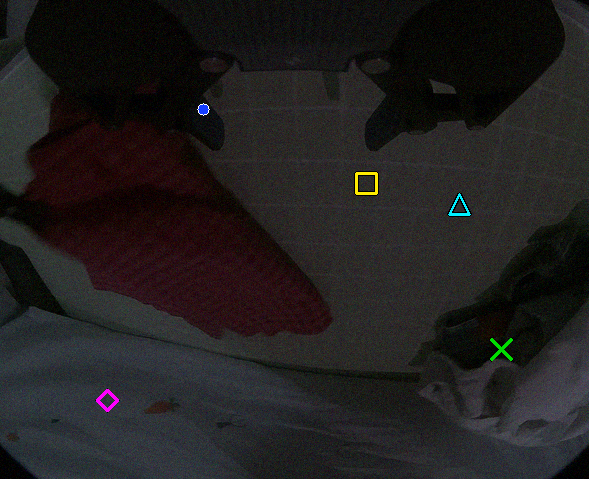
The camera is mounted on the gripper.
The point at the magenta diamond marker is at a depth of 363 millimeters.
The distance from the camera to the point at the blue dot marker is 113 millimeters.
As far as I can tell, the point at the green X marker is 261 millimeters from the camera.
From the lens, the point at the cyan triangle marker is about 238 millimeters away.
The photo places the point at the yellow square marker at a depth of 242 millimeters.
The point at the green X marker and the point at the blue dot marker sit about 430 millimeters from each other.
